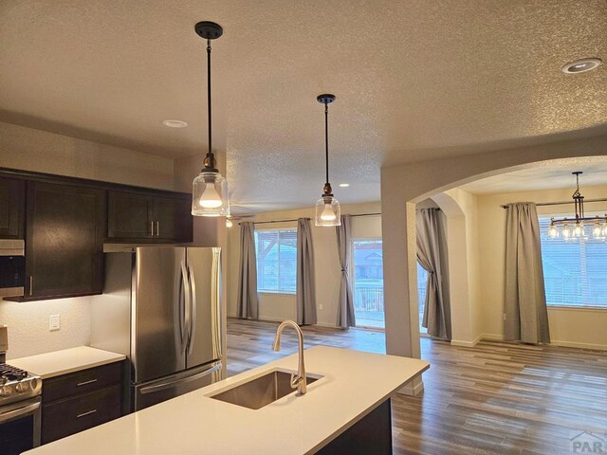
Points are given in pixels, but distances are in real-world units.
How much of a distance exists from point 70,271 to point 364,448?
2.40 m

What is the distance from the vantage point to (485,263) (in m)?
7.09

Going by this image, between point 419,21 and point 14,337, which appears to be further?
point 14,337

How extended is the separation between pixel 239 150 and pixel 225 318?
1.58m

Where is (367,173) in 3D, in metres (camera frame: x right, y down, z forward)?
(0.81, -0.68, 4.89)

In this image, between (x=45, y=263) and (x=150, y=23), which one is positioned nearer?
(x=150, y=23)

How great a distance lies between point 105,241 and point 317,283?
5860 millimetres

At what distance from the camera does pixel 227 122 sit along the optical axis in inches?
113

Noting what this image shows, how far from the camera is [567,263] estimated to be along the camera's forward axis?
651 cm

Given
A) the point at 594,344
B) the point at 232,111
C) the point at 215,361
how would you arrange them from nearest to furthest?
the point at 232,111, the point at 215,361, the point at 594,344

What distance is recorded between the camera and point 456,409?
393 cm

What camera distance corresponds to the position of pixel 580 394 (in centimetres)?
427

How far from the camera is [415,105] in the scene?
2582 millimetres

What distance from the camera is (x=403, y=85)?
7.44ft

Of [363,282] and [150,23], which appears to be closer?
[150,23]

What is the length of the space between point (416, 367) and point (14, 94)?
297cm

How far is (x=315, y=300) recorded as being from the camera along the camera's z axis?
855 centimetres

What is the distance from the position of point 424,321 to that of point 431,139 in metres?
4.61

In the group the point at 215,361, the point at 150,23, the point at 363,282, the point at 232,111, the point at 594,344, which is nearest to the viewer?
the point at 150,23

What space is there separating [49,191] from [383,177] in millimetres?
3282

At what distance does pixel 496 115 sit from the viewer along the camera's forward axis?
277 cm

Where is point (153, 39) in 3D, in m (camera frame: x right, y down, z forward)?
(-0.67, -0.85, 1.74)

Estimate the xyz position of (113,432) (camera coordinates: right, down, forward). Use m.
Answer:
(-0.78, 0.84, 1.58)
